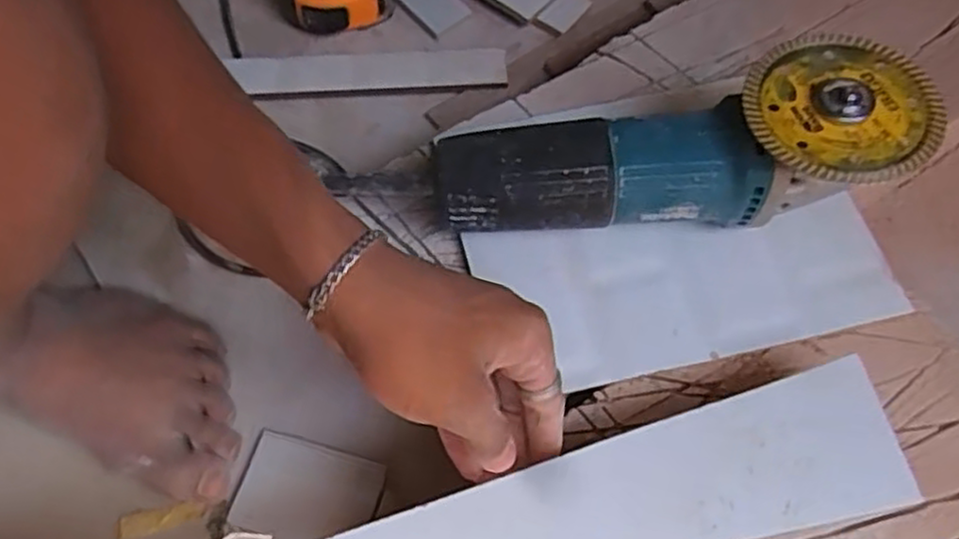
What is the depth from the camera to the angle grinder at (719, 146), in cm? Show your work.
Edge pixels: (442, 221), (939, 92)
True span across the view ~ 29.7 cm
Apparent span = sqrt((939 - 442)**2 + (221 - 92)**2) = 513 px
Focal length ~ 740 px
Distance = focal length * true span / apparent span = 740 * 29.7 / 513 = 42.8 cm
